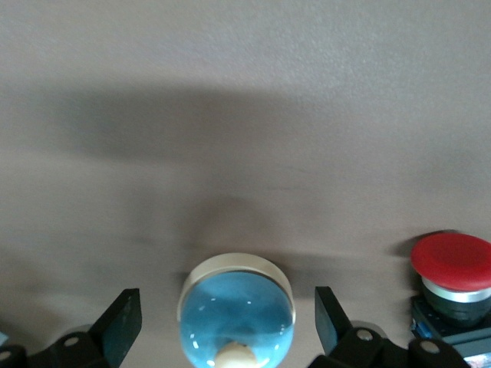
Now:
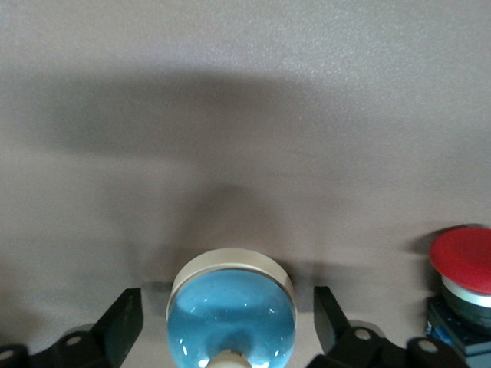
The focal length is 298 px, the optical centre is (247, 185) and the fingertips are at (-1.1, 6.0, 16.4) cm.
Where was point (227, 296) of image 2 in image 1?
[233, 295]
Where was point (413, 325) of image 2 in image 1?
[400, 322]
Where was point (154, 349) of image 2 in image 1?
[167, 343]
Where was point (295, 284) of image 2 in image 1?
[292, 284]
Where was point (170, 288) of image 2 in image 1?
[181, 286]
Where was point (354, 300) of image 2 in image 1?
[345, 299]
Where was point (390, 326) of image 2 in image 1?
[379, 322]
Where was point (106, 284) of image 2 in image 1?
[117, 276]
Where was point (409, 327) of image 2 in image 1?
[396, 324]
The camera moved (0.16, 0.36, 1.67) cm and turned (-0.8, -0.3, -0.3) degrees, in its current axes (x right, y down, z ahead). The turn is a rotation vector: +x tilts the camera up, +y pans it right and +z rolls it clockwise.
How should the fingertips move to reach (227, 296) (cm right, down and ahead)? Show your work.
Same point in image 1: (233, 295)
Lens distortion: small
With the camera's turn undone = (233, 295) rotated by (0.8, 0.3, 0.3) degrees = (234, 290)
Shift in x = 234 - 227 = 7 px, too small to triangulate
Depth ≈ 11.7 cm
Right of the camera = (x - centre x) * depth / focal length = (227 - 247) * 11.7 / 298 = -0.8 cm
Down from the camera = (y - centre y) * depth / focal length = (296 - 185) * 11.7 / 298 = 4.4 cm
Offset = (right, down, depth) - fingertips = (-0.8, 4.4, 11.7) - (-1.1, 6.0, 16.4) = (0.3, -1.6, -4.7) cm
Between the fingers? no
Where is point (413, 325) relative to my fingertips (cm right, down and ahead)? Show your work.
Same point in image 1: (400, 322)
Lens distortion: small
With the camera's turn undone = (400, 322) rotated by (0.8, 0.3, 0.3) degrees = (400, 318)
Shift in x = 400 - 413 = -13 px
Pixels from centre = 400 - 247 = 153 px
Depth = (focal length * move right - pixels from centre * move ahead) / shift = (298 * 0.16 - 153 * 1.67) / (-13) = (47.68 - 255.51) / (-13) = -207.83 / (-13) = 16.0 cm
Right of the camera ≈ 9.1 cm
Down from the camera ≈ 7.6 cm
Offset = (right, down, depth) - fingertips = (9.1, 7.6, 16.0) - (-1.1, 6.0, 16.4) = (10.2, 1.6, -0.4) cm
Between the fingers? no
